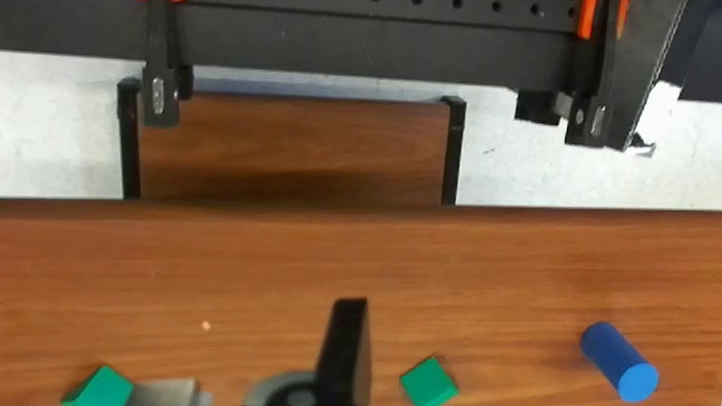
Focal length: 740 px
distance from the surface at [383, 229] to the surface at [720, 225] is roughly 9.9 inches
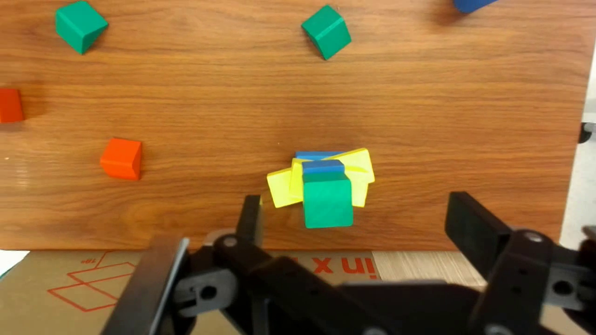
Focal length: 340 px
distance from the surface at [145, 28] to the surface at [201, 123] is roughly 3.9 inches
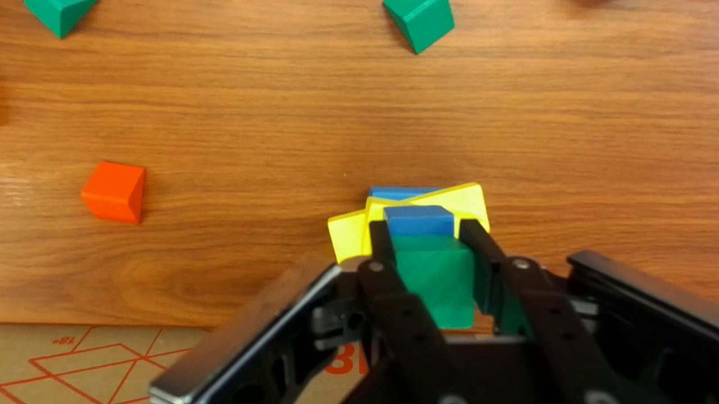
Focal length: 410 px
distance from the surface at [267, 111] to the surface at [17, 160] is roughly 6.8 inches
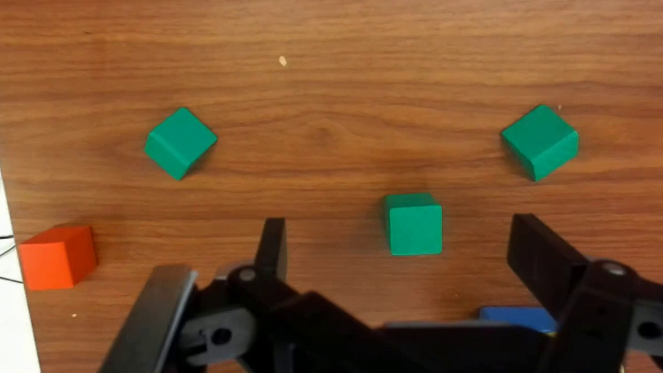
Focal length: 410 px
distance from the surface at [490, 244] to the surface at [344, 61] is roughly 6.0 inches
